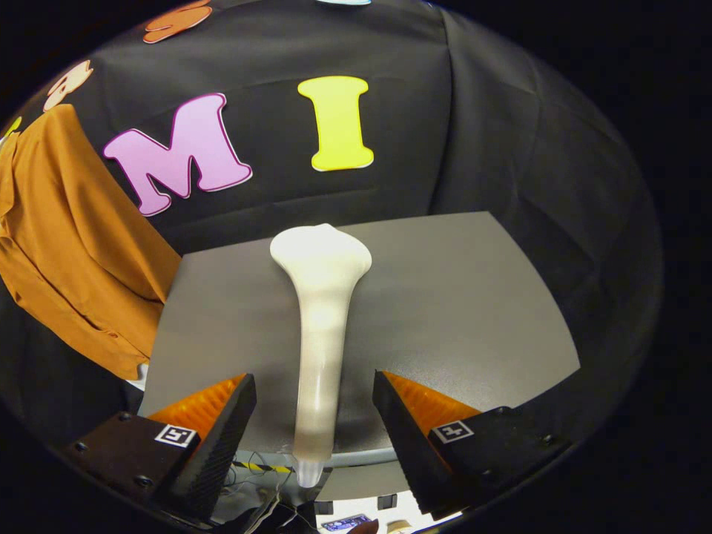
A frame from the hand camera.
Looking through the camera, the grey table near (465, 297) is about 26 cm away.
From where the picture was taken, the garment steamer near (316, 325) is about 20 cm away.
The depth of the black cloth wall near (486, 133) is 50 cm.
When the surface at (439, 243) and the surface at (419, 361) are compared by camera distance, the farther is the surface at (439, 243).
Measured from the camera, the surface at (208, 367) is 20 cm away.
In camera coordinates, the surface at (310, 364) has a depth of 18 cm.
